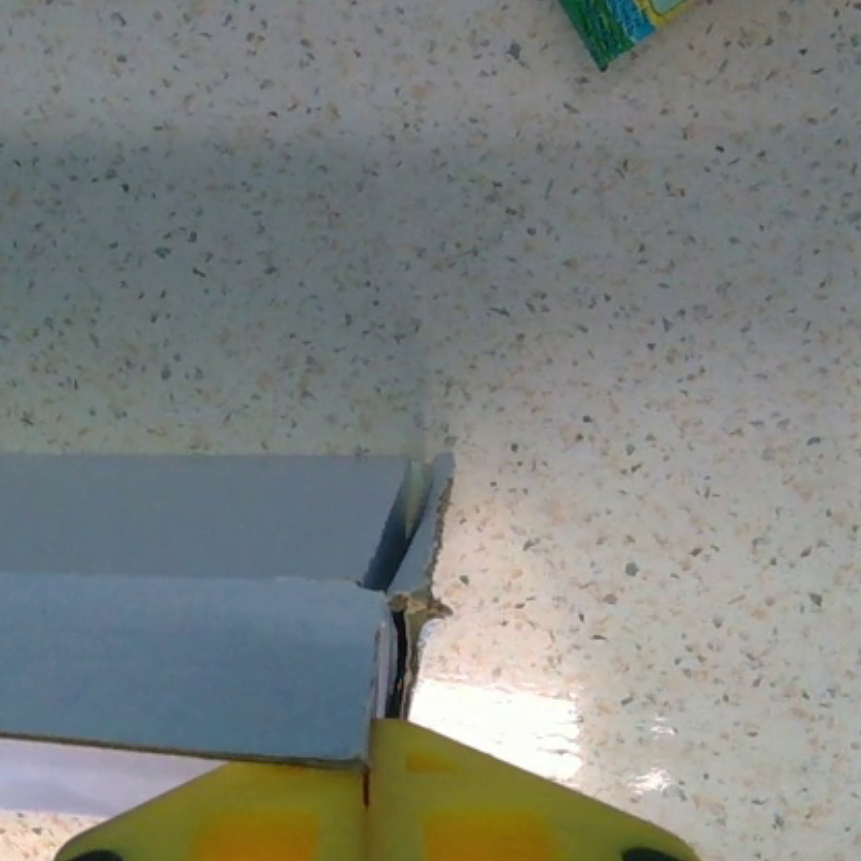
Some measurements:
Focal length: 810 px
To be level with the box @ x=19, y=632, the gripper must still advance 1.3 cm.
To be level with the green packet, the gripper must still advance 14.9 cm.
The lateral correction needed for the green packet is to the right.
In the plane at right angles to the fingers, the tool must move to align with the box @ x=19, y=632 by 4.4 cm left and 0.8 cm up.
